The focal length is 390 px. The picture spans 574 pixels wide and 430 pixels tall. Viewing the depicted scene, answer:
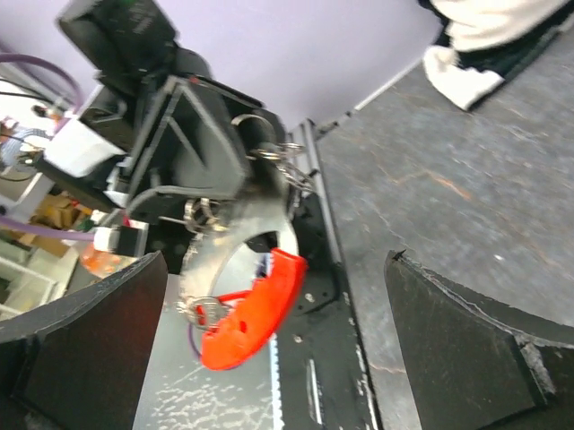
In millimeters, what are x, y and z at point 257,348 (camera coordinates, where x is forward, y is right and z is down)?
(197, -15, 68)

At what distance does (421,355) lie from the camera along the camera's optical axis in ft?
0.37

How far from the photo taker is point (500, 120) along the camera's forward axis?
450 millimetres

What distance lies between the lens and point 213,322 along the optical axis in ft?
0.77

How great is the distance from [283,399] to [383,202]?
10.74 inches

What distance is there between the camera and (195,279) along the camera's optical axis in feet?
0.84

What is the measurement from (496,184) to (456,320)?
0.37 metres

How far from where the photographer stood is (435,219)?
0.44 m

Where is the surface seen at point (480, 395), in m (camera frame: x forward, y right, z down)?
(0.081, 0.040, 0.038)

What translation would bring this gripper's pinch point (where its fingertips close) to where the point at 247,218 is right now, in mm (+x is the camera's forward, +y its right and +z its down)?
(62, -17, -16)

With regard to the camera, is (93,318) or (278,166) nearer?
(93,318)

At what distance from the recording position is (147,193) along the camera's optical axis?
229 millimetres

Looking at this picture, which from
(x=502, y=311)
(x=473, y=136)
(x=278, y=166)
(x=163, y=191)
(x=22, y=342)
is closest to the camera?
(x=22, y=342)

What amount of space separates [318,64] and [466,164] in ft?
1.16

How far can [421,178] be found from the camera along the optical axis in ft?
1.60

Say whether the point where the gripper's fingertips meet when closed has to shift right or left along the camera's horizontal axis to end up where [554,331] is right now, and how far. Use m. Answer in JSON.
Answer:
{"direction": "right", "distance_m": 0.057}

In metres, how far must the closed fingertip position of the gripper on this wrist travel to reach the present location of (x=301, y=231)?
0.40

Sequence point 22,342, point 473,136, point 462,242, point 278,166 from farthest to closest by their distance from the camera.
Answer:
point 473,136 > point 462,242 > point 278,166 > point 22,342

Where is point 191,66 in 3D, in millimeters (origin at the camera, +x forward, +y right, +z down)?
(293, -73, -113)

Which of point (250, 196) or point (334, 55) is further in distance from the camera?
point (334, 55)

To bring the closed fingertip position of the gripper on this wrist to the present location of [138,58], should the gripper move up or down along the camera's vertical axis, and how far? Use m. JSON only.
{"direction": "up", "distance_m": 0.130}

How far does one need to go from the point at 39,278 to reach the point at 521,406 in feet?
16.59

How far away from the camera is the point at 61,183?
511 mm

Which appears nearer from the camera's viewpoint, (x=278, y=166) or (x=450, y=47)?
(x=278, y=166)

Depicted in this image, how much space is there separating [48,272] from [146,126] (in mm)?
4925

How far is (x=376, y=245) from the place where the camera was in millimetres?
482

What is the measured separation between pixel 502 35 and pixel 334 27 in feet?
0.92
